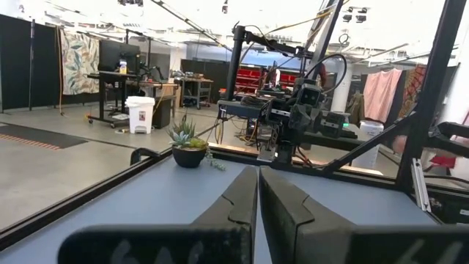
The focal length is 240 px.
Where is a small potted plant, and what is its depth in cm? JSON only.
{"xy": [191, 149], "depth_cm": 65.9}
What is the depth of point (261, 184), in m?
0.091
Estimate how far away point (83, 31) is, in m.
5.234
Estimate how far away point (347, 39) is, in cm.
439.2
